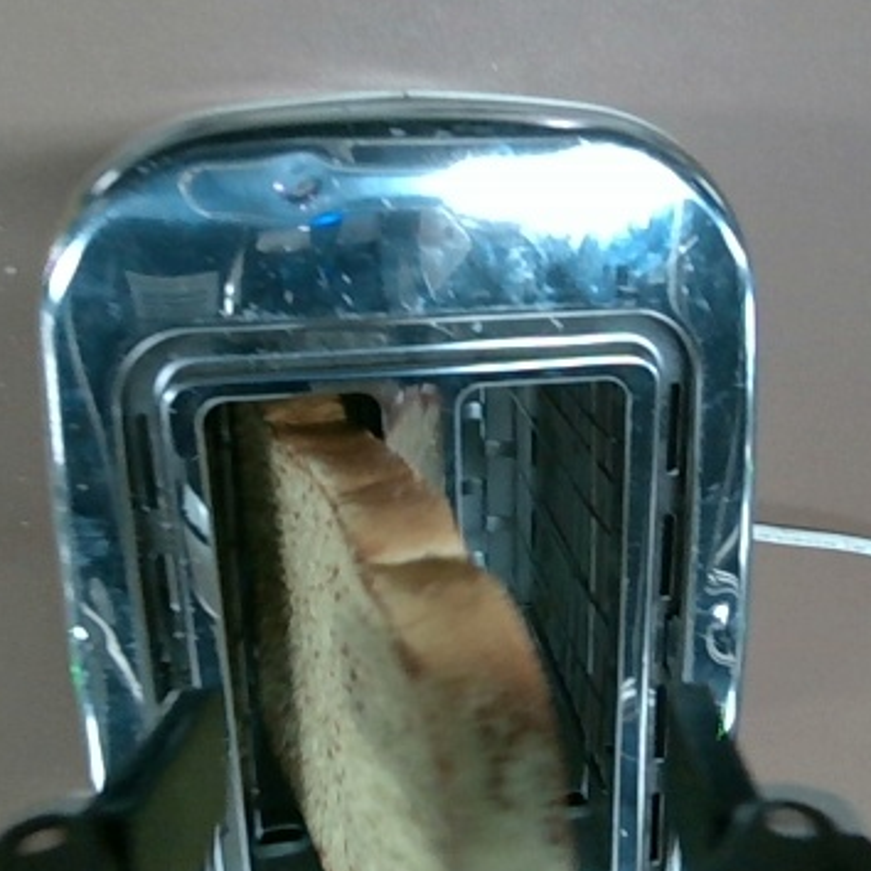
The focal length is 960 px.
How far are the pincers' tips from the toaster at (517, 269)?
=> Approximately 0.086 m.
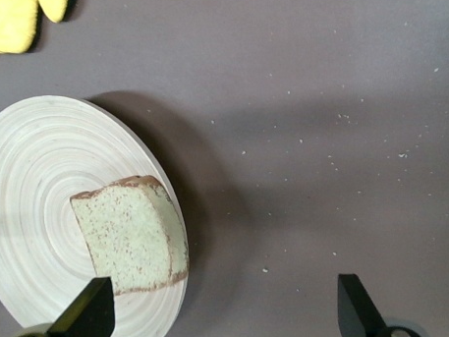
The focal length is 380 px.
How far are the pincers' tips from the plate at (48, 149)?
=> Approximately 0.361 m.
